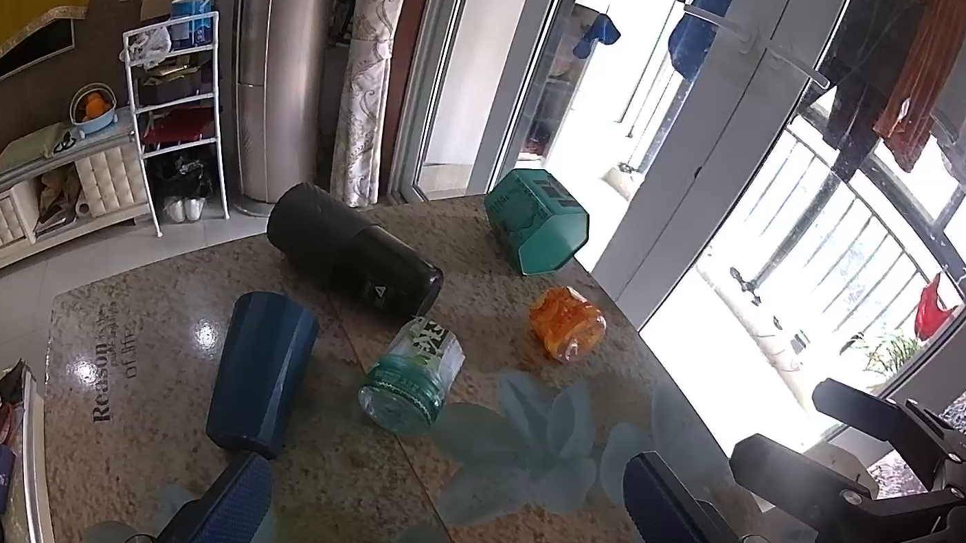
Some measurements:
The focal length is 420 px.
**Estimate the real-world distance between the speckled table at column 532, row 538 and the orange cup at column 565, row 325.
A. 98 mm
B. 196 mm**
B

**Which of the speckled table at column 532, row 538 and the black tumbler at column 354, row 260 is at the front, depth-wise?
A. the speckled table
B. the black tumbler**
A

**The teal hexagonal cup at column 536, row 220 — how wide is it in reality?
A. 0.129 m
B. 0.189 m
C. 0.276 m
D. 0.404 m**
A

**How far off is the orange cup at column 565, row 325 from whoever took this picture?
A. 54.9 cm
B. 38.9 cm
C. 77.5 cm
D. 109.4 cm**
B

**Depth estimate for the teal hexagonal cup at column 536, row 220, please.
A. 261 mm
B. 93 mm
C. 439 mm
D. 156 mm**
C

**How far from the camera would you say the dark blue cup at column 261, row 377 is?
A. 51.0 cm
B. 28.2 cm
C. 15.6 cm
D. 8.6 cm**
B

